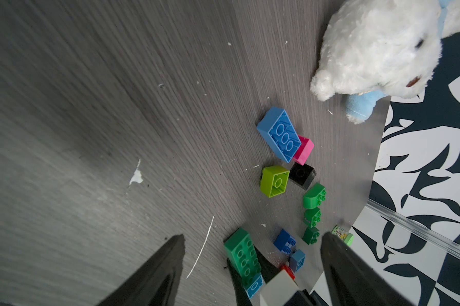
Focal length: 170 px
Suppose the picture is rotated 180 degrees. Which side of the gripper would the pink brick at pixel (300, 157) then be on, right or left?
left
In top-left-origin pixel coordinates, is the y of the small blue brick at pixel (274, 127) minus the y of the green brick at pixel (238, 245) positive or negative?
negative
